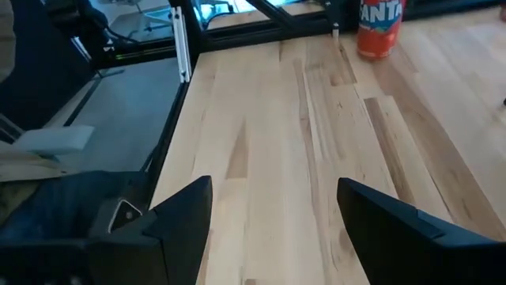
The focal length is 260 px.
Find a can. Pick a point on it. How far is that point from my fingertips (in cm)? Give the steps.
Where the fingertips would meet: at (282, 186), depth: about 10.9 cm
Can: at (380, 20), depth: about 40.5 cm
Ahead = object depth - fingertip depth = 40.5 - 10.9 = 29.6 cm
Right of the fingertips: about 18.6 cm
Down from the fingertips: about -21.3 cm
Distance = sqrt(ahead^2 + right^2 + down^2) = sqrt(29.6^2 + 18.6^2 + (-21.3)^2) = 40.9 cm
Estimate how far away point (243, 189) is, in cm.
34.2
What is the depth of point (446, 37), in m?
0.472
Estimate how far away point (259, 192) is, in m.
0.335
